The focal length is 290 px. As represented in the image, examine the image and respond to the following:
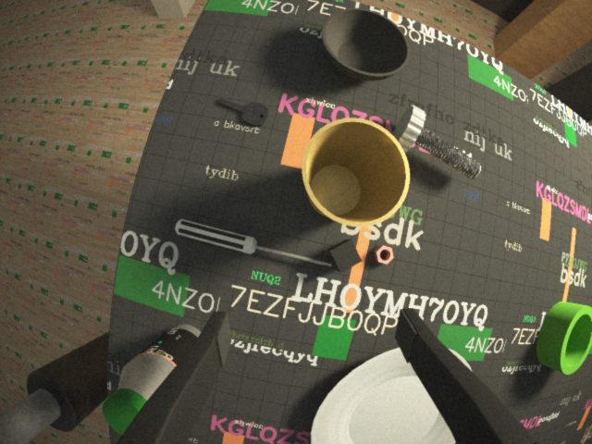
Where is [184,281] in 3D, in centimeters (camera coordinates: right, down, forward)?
(-10.7, 5.7, 26.0)

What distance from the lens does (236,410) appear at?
254mm

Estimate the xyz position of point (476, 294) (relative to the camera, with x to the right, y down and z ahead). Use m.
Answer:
(0.204, 0.082, 0.277)

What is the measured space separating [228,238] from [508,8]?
223.8 cm

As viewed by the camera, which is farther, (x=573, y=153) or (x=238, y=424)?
(x=573, y=153)

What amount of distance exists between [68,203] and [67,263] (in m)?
0.277

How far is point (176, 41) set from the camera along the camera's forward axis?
1.127 meters

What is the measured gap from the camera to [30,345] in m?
0.982

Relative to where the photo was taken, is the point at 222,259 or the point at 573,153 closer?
the point at 222,259

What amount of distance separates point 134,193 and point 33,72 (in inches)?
73.00

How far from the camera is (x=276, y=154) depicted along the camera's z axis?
0.893ft

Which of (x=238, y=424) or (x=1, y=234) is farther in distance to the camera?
(x=1, y=234)

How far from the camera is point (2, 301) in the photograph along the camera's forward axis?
0.981m

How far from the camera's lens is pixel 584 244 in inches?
11.59

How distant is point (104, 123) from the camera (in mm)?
1083

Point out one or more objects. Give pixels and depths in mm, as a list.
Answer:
- block (343,255): 248 mm
- screwdriver (229,240): 249 mm
- nut (388,255): 268 mm
- plate (381,407): 259 mm
- key (249,112): 270 mm
- bottle (147,375): 152 mm

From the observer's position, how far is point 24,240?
1019 mm

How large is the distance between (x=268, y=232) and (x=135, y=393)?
17.8cm
